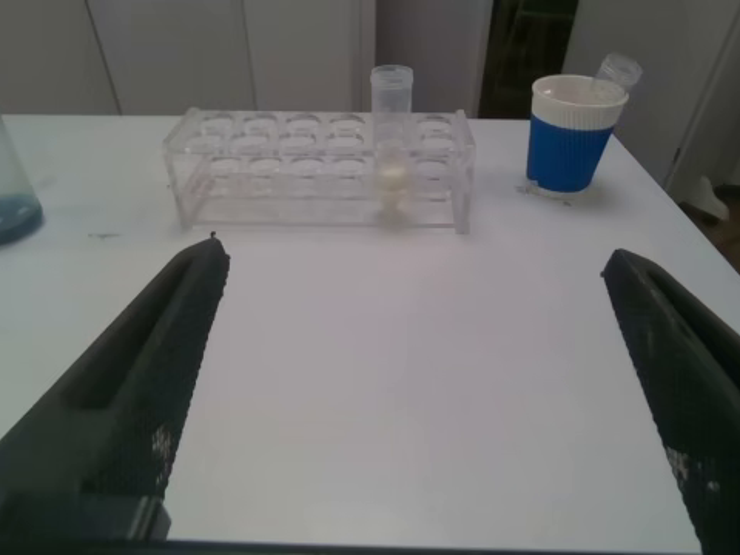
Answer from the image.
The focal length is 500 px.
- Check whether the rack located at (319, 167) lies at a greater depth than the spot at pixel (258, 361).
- Yes.
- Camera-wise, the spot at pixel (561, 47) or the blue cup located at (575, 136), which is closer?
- The blue cup located at (575, 136).
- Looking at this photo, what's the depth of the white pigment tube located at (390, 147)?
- Roughly 15.0 inches.
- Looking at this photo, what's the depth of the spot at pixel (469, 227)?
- Roughly 16.5 inches.
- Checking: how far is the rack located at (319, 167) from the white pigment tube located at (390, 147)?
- Roughly 2.3 inches.
